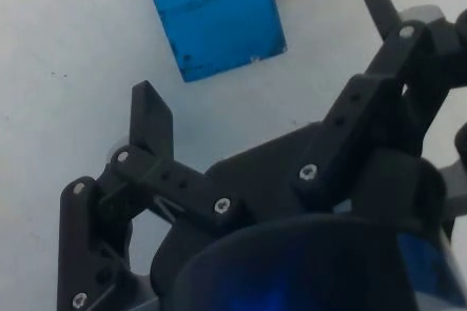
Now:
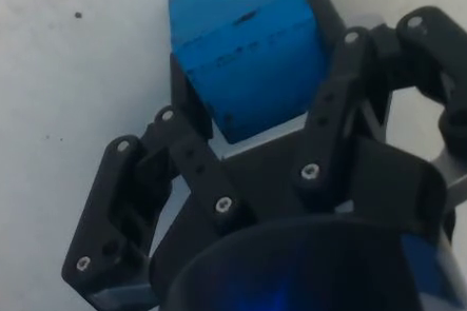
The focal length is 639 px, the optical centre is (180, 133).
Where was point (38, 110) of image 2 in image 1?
[45, 48]
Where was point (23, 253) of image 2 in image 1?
[31, 180]
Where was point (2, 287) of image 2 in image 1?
[12, 211]
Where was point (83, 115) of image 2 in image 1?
[85, 54]
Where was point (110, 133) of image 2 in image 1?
[108, 71]
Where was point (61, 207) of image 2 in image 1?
[65, 138]
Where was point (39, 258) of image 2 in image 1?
[45, 185]
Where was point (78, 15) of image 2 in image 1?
out of view
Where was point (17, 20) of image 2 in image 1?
out of view
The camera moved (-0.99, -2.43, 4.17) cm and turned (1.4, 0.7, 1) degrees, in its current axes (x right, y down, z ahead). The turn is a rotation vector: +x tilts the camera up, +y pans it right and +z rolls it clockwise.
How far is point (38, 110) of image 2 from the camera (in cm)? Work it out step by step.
Match in image 1: (45, 48)
Lens distortion: small
With the camera's turn undone = (45, 48) rotated by (-1.4, -0.7, -1) degrees = (36, 66)
Parallax in y = 66 - 110 = -44 px
Pixels from centre = 66 - 133 = -67 px
Depth = (focal length · move down - pixels from centre · move ahead) / parallax = (639 · (-2.43) - (-67) · 4.17) / (-44) = (-1552.77 - (-279.39)) / (-44) = -1273.38 / (-44) = 28.9 cm
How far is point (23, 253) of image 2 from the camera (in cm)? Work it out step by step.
Match in image 1: (31, 180)
Lens distortion: small
With the camera's turn undone = (31, 180) rotated by (-1.4, -0.7, -1) degrees = (23, 199)
Parallax in y = 199 - 253 = -54 px
Pixels from centre = 199 - 133 = 66 px
Depth = (focal length · move down - pixels from centre · move ahead) / parallax = (639 · (-2.43) - 66 · 4.17) / (-54) = (-1552.77 - 275.22) / (-54) = -1827.99 / (-54) = 33.9 cm
